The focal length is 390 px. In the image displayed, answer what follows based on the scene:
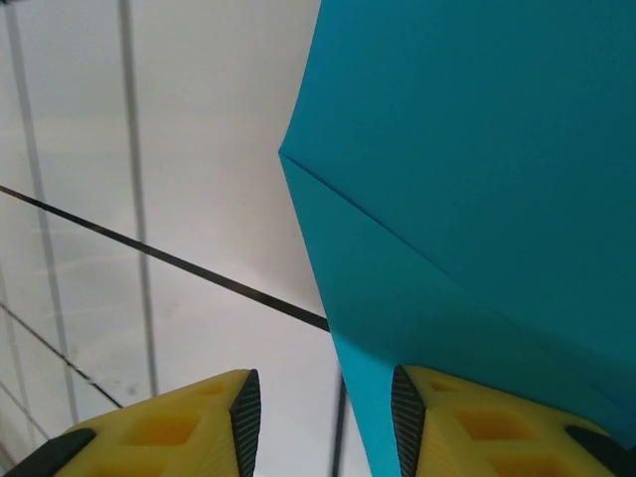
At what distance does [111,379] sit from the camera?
0.210 m

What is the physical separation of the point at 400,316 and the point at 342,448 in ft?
0.171

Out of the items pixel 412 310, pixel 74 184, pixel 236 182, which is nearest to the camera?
pixel 412 310

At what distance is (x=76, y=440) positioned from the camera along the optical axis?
6.1 centimetres

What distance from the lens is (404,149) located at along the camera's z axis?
3.36 inches

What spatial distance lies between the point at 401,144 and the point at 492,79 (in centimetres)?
2.1

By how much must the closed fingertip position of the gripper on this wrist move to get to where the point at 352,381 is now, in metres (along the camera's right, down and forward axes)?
(0.008, 0.004, 0.016)

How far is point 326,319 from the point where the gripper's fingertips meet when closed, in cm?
2.2

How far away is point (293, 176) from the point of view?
10.6 cm

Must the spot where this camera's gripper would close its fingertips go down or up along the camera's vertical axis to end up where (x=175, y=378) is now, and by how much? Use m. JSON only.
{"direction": "down", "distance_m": 0.024}

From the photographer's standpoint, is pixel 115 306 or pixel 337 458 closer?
pixel 337 458

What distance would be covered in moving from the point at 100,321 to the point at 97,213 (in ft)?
0.200

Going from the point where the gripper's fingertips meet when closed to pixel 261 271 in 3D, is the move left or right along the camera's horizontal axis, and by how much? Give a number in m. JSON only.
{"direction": "left", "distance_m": 0.019}

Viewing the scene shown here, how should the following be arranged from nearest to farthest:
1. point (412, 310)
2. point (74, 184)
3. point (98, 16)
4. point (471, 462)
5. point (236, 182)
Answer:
point (471, 462)
point (412, 310)
point (236, 182)
point (98, 16)
point (74, 184)

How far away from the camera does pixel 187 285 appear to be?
148mm

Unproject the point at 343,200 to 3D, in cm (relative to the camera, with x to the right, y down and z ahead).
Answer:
(0.6, -1.1, 9.8)

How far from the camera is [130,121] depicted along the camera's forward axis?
0.147 meters

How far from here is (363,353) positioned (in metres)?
0.105

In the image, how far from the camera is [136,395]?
0.196 meters

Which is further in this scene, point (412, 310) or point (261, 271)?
point (261, 271)

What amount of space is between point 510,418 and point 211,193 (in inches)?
4.03

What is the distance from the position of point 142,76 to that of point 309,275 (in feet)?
0.306

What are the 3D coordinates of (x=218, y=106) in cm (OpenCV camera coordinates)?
(-3.0, -4.1, 11.8)

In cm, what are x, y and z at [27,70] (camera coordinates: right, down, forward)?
(-14.1, -8.4, 18.9)

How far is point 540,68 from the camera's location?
0.067 m

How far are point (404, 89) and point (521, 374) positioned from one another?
0.209 ft

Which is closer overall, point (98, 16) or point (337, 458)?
point (337, 458)
